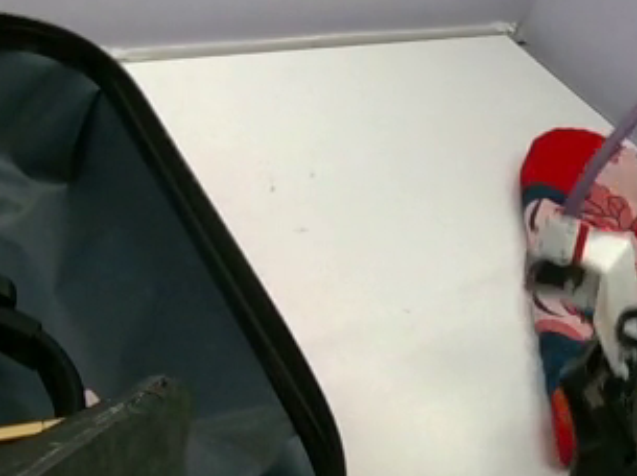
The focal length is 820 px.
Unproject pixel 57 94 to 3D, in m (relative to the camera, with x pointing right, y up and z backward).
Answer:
(-0.169, 0.093, -0.573)

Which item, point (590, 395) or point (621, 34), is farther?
point (621, 34)

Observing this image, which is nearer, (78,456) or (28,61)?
(78,456)

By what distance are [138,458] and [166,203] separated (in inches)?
14.44

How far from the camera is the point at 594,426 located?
0.380 metres

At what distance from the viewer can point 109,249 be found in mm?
531

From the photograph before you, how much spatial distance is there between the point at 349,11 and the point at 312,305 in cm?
45.4

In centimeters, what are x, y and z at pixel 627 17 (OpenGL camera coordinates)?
(37.3, 26.7, -96.1)

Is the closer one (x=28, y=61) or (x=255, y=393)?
(x=255, y=393)

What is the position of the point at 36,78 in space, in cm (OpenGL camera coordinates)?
(-18.1, 10.3, -57.1)

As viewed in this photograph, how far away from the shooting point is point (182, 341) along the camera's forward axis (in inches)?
18.03

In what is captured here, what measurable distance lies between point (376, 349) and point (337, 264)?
8.7 centimetres

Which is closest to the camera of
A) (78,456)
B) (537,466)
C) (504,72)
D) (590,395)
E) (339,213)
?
(78,456)

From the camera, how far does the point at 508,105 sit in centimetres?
90.2

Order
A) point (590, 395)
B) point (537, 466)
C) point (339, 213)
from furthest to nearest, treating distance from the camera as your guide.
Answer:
point (339, 213) → point (537, 466) → point (590, 395)

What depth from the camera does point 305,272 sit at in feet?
2.028

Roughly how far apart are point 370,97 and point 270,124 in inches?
5.17

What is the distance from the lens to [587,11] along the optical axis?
1010mm

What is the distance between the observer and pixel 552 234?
16.01 inches

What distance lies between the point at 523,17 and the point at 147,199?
0.751m

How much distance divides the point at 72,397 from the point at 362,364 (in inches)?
8.06

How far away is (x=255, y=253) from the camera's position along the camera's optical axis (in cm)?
62.2

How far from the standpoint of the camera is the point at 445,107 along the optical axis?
0.863m
